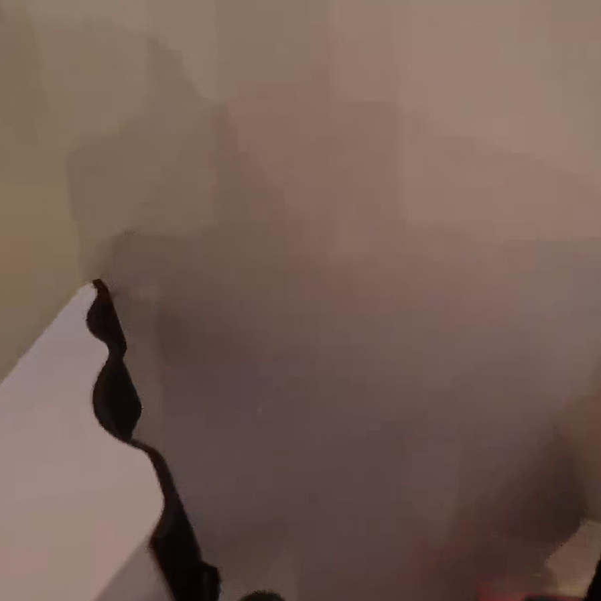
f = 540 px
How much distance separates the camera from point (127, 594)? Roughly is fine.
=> 7 cm.
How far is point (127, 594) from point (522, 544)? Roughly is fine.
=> 10 cm.
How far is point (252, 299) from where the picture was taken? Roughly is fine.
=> 15 cm.
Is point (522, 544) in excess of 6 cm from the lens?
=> Yes.
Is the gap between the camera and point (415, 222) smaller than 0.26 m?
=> Yes.
